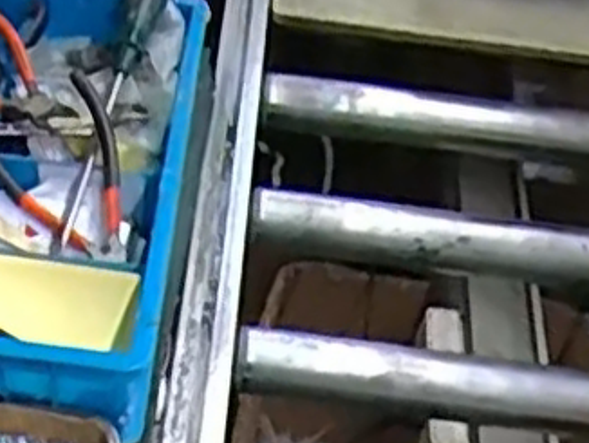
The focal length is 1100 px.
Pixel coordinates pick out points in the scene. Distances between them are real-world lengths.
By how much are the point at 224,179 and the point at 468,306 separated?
35.7 cm

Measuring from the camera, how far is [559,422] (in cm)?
81.4

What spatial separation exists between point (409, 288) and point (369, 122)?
30.5 centimetres

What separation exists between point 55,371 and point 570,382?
1.268ft

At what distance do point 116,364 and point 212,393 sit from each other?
14.6 centimetres

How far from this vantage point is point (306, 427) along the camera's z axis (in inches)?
55.68

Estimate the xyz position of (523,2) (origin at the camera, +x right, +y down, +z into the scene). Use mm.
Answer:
(220, -211, 1153)

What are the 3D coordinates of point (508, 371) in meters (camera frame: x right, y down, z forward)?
(0.149, 0.106, 0.795)

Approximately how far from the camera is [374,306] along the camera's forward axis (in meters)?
1.283

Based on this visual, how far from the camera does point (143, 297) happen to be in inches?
24.98

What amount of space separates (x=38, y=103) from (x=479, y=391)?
1.199 ft

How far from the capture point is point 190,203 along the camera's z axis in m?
0.835

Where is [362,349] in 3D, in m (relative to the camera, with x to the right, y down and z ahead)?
(0.047, 0.090, 0.777)

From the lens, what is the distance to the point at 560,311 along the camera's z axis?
4.168 feet

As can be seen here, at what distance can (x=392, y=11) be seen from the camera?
3.543ft

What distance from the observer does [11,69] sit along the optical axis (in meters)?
0.776

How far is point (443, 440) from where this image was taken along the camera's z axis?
1.023 m
